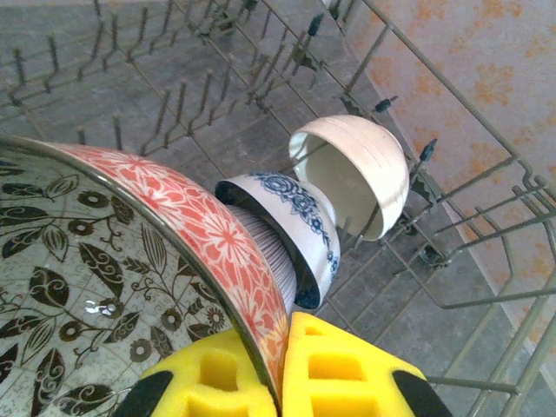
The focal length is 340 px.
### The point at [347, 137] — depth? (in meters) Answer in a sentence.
The point at [347, 137] appears at a camera distance of 0.251 m.

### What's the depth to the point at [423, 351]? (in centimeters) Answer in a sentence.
In camera coordinates, the point at [423, 351] has a depth of 34.6 cm.

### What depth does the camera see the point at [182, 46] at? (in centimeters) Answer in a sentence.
In this image, the depth of the point at [182, 46] is roughly 42.1 cm.

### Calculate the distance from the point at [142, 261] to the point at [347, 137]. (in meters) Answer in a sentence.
As the crow flies, the point at [142, 261] to the point at [347, 137] is 0.177 m.

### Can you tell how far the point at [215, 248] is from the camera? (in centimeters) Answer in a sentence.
The point at [215, 248] is at a depth of 7.0 cm.

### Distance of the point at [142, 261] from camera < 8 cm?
no

